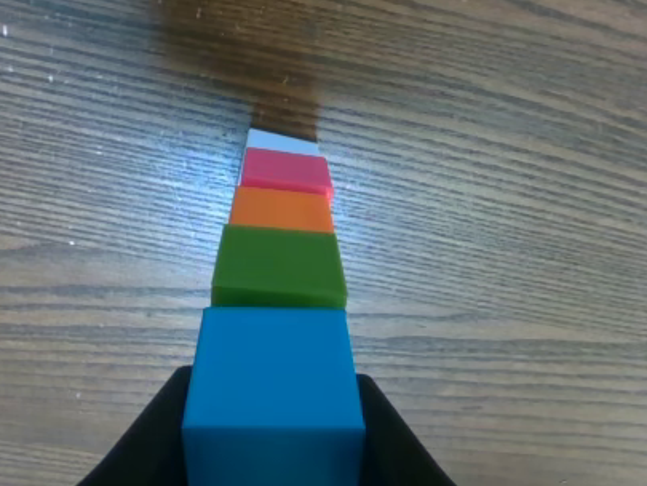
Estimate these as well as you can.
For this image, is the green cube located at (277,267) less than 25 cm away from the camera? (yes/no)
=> yes
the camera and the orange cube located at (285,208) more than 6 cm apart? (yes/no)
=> yes
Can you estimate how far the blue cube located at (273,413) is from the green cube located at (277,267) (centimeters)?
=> 3.3
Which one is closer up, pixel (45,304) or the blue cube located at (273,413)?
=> blue cube located at (273,413)
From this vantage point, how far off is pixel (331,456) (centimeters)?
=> 7.1
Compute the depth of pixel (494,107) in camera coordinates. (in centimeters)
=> 19.4
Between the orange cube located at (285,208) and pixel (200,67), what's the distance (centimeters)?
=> 8.1
